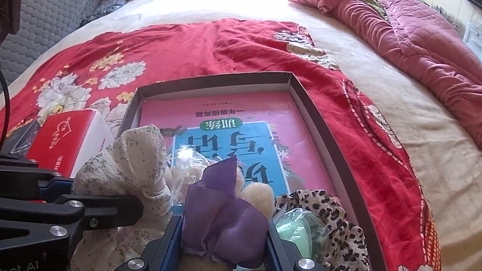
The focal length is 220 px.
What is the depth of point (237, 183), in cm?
10.5
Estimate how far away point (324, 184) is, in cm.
20.6
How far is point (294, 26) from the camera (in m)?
0.498
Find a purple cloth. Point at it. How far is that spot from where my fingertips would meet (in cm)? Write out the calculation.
Where the fingertips would meet: at (225, 226), depth ≈ 12.9 cm
Purple cloth: at (224, 229), depth ≈ 9.6 cm
Ahead = object depth - fingertip depth = 9.6 - 12.9 = -3.3 cm
Right of the fingertips ≈ -0.1 cm
Down from the fingertips ≈ -0.8 cm
Straight-line distance = sqrt(ahead^2 + right^2 + down^2) = sqrt((-3.3)^2 + (-0.1)^2 + (-0.8)^2) = 3.4 cm
